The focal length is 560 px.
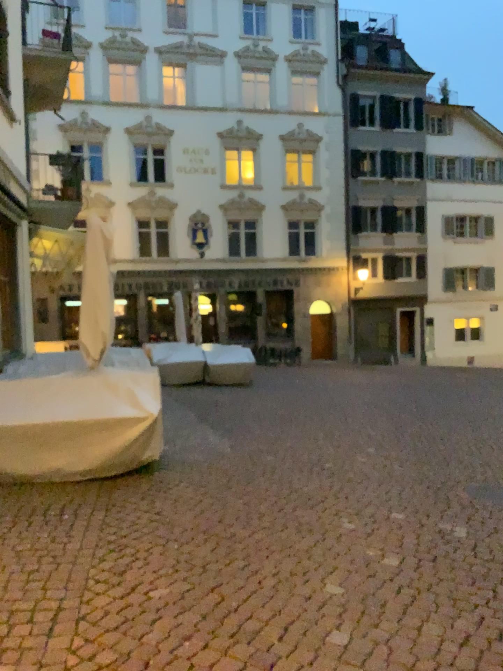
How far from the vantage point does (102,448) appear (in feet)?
15.8

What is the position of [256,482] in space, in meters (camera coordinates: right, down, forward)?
(0.06, 1.34, 4.91)

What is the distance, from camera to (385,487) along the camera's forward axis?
4.89 metres

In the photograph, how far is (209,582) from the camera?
9.88ft

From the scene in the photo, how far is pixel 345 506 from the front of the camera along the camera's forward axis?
4395 millimetres

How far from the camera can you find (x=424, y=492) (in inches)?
188

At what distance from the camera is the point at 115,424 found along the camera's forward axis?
4.96 m

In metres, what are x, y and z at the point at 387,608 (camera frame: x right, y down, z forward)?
(0.68, 1.38, 2.78)

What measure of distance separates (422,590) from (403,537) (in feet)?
2.55

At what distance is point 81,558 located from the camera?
3.29m

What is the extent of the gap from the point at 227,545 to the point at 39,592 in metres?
1.14

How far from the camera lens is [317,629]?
256 centimetres

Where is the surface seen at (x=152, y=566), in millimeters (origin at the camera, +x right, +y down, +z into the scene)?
(-559, 1351, 3197)

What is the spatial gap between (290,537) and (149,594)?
1146 millimetres

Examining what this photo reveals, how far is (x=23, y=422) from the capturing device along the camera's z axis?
4750 millimetres
